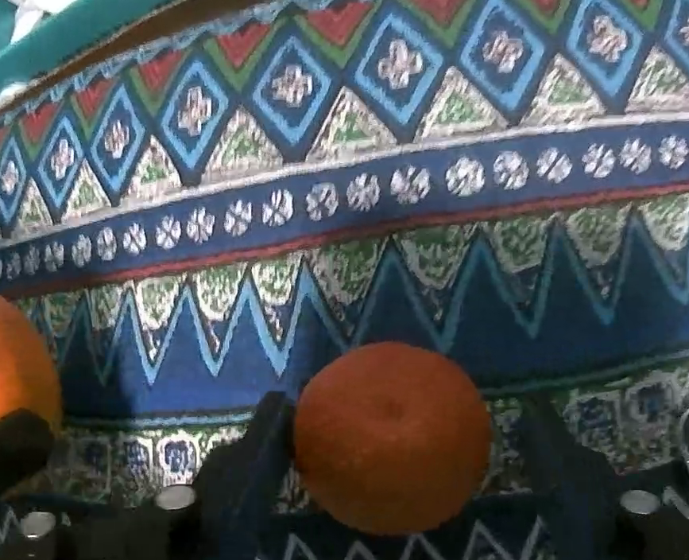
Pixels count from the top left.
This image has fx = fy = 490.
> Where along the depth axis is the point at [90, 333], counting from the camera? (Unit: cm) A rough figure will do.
Approx. 16 cm
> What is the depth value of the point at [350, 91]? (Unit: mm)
Approx. 153 mm
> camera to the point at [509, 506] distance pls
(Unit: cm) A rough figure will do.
Approx. 12 cm
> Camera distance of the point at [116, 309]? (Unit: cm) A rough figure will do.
Approx. 16 cm
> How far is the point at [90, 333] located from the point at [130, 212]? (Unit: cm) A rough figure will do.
Approx. 5 cm
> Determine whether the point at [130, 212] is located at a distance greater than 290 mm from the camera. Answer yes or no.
No
